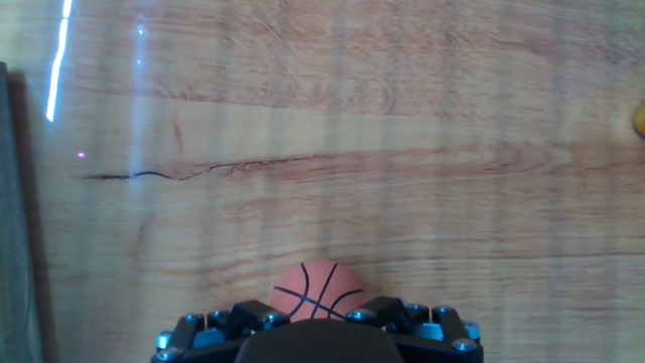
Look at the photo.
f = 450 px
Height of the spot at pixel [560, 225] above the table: 0 in
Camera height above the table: 12 in
